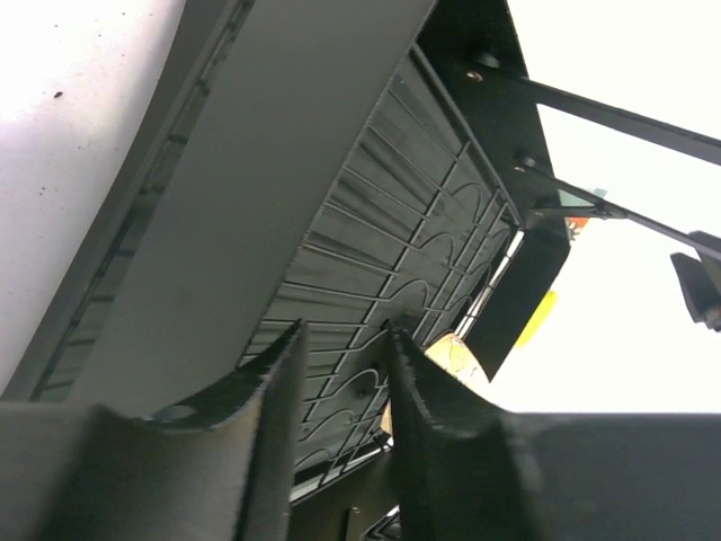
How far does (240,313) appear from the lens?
101mm

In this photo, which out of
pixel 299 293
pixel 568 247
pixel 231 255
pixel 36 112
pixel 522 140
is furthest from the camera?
pixel 568 247

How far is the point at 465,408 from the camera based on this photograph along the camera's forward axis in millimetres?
74

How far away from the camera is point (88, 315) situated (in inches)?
5.63

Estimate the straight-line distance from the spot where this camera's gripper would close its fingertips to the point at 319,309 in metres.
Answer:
0.108

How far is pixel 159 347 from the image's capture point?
0.370 ft

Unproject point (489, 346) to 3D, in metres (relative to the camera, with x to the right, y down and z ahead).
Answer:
(0.128, 0.077, 0.464)

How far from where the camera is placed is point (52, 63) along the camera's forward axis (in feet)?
0.431

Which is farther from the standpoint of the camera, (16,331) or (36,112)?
(16,331)

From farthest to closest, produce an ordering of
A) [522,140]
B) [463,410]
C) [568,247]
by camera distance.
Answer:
[568,247]
[522,140]
[463,410]

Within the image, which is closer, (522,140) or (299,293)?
(522,140)

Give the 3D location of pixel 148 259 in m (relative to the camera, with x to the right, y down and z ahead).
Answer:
(-0.060, -0.004, 0.119)

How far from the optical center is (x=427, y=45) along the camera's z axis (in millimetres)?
152

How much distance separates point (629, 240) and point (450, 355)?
1.987 ft

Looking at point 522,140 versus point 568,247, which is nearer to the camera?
point 522,140

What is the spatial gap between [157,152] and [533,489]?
130 mm

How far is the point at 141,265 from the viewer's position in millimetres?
121

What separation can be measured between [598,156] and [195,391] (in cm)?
16.7

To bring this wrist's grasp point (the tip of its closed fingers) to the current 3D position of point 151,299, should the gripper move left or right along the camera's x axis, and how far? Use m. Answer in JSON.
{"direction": "left", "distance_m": 0.050}

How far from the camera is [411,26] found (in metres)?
0.090

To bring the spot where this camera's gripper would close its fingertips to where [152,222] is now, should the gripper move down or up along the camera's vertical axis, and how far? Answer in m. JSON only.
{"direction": "up", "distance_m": 0.039}

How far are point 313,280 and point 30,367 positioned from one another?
0.420ft

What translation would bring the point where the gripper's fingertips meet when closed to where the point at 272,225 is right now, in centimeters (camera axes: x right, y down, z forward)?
(-1.4, -3.5, -4.8)

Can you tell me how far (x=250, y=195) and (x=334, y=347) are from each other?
187mm

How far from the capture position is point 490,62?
0.461ft

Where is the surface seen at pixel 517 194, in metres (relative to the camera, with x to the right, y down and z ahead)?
(0.102, -0.054, 0.298)

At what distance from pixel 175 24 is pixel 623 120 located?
150 mm
